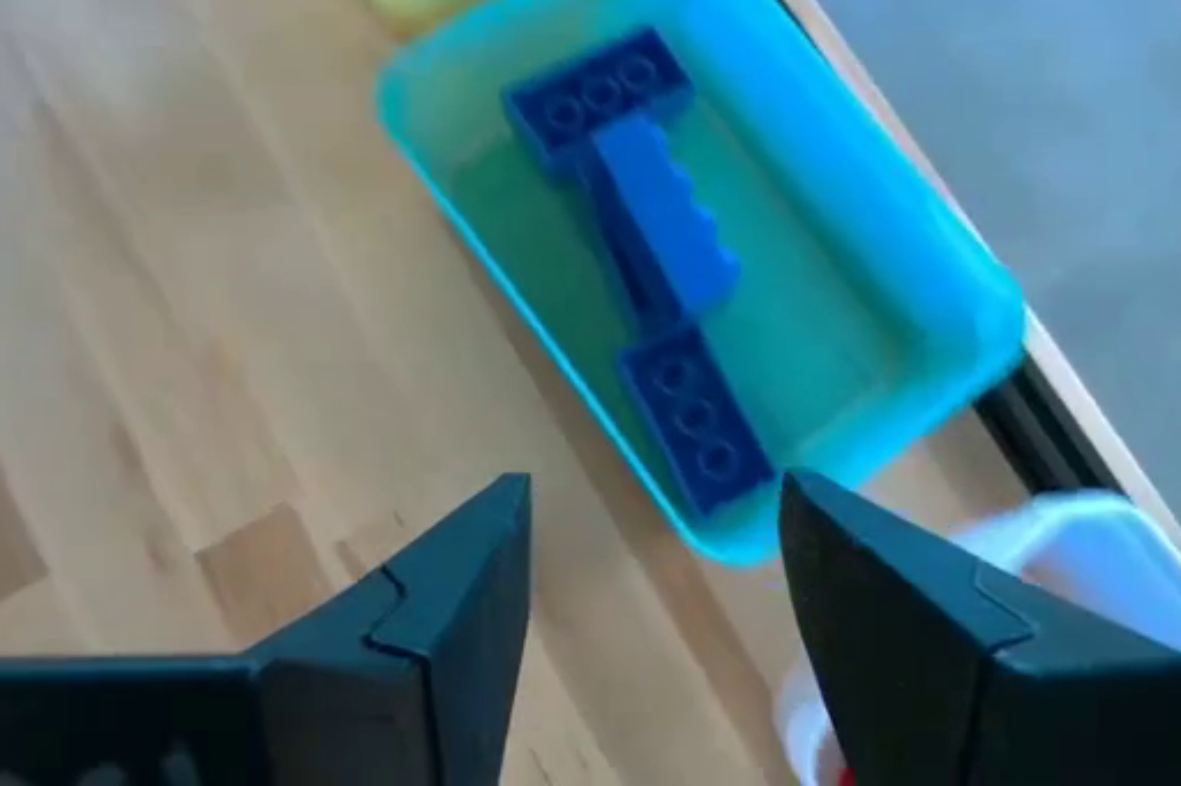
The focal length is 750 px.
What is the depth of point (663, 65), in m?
0.29
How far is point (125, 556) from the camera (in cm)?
26.2
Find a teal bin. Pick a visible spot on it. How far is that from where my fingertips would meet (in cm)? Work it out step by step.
Where the fingertips would meet: at (666, 500), depth ≈ 10.9 cm
Teal bin: at (891, 303), depth ≈ 28.2 cm
Forward = object depth - fingertip depth = 28.2 - 10.9 = 17.3 cm
Right of the fingertips ≈ 10.2 cm
Down from the fingertips ≈ -4.5 cm
Distance = √(forward² + right² + down²) = √(17.3² + 10.2² + (-4.5)²) = 20.6 cm
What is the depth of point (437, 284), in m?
0.29
